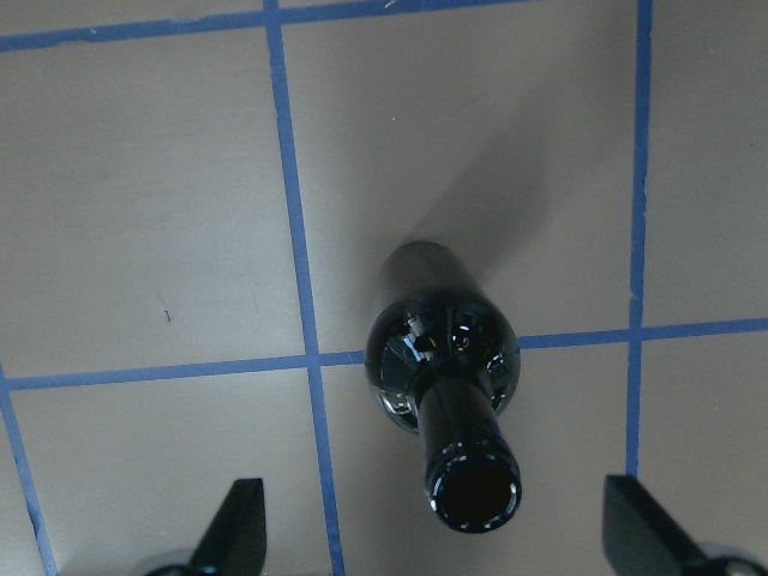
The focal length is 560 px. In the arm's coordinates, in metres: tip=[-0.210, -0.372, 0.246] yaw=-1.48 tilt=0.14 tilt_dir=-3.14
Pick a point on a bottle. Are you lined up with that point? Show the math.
Bottle: pixel (441, 351)
Spot straight below the gripper: (429, 483)
Gap right in the picture ≈ 0.010 m
Gap up in the picture ≈ 0.013 m
Picture right, in the arm's axes = (cos(yaw), sin(yaw)) = (cos(-1.48), sin(-1.48)) = (0.091, -0.996)
Picture up, in the arm's axes = (-sin(yaw), cos(yaw)) = (0.996, 0.091)
Move = gap right · picture right + gap up · picture up = 0.010 · (0.091, -0.996) + 0.013 · (0.996, 0.091) = (0.014, -0.009) m
Goal = tip + move = (-0.210, -0.372) + (0.014, -0.009) = (-0.196, -0.381) m
Distance to move = √(0.014² + (-0.009)²) = 0.017 m
Lined up (within 0.02 m)? 0.017 < 0.02, so yes
